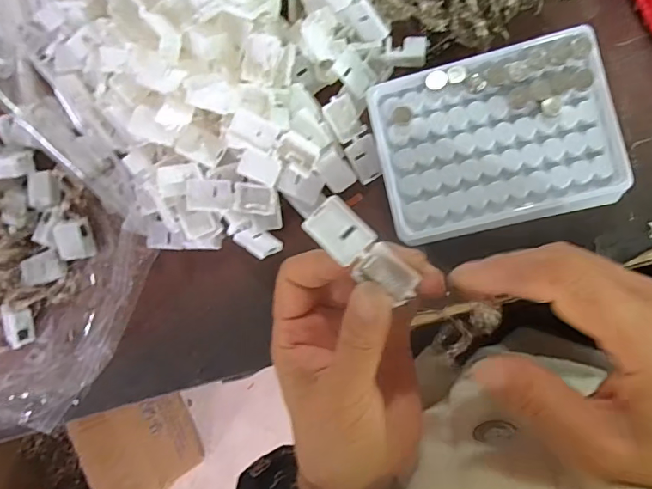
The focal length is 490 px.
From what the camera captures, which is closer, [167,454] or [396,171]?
[396,171]

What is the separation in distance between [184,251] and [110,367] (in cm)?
9.8

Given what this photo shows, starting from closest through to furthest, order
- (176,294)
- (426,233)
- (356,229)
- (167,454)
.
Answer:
(356,229), (426,233), (176,294), (167,454)

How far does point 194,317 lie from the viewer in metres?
0.35

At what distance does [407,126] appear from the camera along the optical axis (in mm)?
284

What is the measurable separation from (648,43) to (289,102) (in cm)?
22.0

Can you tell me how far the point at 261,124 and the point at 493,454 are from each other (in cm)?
22.8

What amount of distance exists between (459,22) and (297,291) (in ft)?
0.64

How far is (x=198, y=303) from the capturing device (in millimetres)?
347

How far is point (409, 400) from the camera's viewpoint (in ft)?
0.83

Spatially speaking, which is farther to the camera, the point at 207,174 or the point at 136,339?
the point at 136,339

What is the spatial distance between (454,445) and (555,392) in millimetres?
104

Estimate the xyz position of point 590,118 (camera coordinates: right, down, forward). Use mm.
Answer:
(148, -70, 261)

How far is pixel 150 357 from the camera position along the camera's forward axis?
35.3 cm

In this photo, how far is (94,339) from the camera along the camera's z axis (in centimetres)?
35.0

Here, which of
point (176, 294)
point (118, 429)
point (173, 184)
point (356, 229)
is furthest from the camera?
point (118, 429)

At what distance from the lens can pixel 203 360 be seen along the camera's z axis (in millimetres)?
343

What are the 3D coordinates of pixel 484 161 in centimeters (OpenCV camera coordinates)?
(9.1, -4.8, 27.2)

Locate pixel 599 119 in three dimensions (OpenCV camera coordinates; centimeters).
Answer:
(15.3, -7.0, 26.2)

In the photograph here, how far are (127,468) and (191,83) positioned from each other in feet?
2.77

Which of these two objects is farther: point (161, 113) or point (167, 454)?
point (167, 454)

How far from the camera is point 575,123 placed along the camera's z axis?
263mm

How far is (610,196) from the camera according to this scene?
0.27 metres
